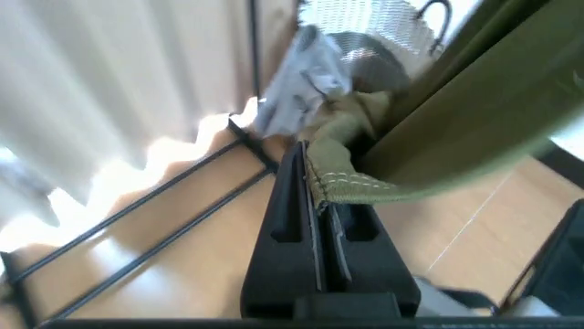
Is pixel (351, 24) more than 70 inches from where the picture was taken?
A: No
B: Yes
A: No
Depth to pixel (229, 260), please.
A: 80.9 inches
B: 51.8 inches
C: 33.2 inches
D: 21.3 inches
C: 33.2 inches
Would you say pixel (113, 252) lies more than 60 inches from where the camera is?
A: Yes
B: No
B: No
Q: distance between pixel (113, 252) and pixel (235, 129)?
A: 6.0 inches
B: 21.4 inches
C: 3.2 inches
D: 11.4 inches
B: 21.4 inches
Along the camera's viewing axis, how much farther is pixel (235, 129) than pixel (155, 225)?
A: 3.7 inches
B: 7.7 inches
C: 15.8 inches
B: 7.7 inches
